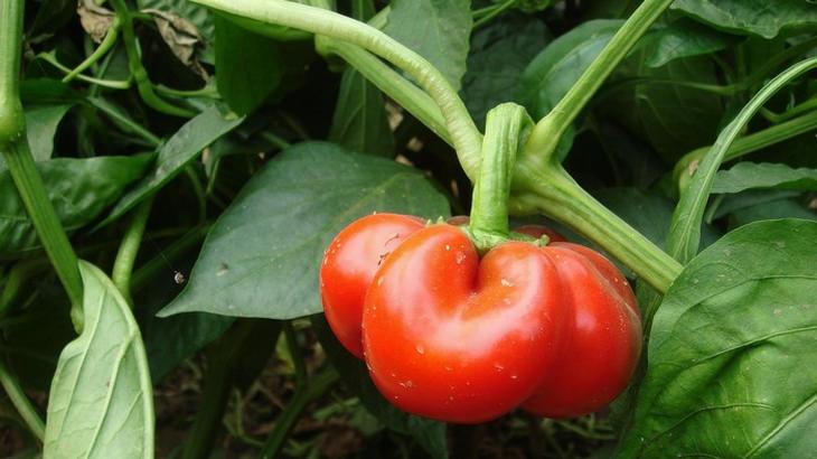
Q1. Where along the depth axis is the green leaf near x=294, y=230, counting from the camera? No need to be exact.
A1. Maybe 421 millimetres.

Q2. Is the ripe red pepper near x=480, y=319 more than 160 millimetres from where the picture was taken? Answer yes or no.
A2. yes

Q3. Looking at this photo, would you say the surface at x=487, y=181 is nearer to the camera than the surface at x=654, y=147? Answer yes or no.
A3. yes

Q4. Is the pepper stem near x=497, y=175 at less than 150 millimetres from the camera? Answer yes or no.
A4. no

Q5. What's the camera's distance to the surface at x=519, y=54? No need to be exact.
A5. It's roughly 506 millimetres from the lens.

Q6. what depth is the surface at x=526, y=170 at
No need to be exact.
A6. The depth is 377 millimetres.

